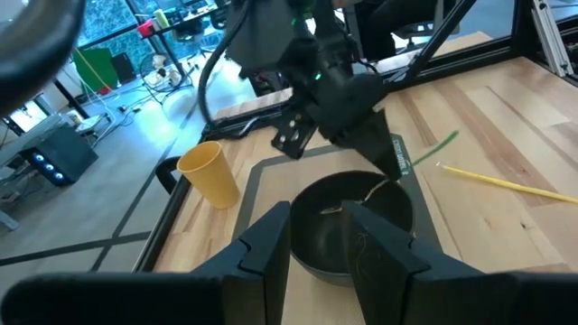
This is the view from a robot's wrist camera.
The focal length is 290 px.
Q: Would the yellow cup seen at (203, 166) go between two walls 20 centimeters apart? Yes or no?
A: yes
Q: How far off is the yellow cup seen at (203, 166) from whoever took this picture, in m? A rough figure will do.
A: 0.47 meters
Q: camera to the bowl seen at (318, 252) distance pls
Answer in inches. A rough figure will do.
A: 15 inches
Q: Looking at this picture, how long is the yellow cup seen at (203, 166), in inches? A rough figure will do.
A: 5 inches
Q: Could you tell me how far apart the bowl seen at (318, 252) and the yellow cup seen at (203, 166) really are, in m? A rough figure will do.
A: 0.23 meters
